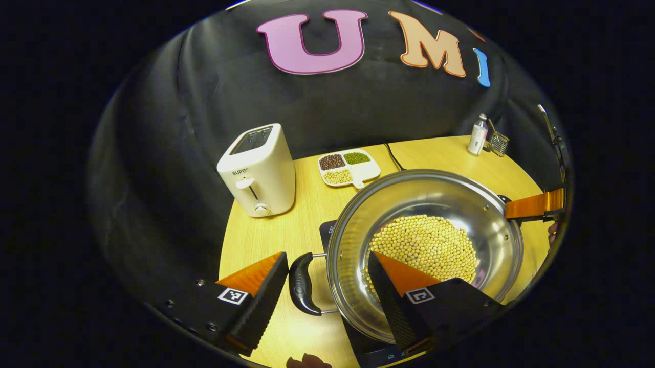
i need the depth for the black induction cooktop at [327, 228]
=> 25.6 cm or so.
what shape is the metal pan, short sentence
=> The metal pan is round.
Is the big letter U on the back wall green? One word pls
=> No
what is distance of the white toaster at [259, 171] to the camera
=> Estimated at 25.5 cm.
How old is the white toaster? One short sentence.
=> I can't tell its age from a photo.
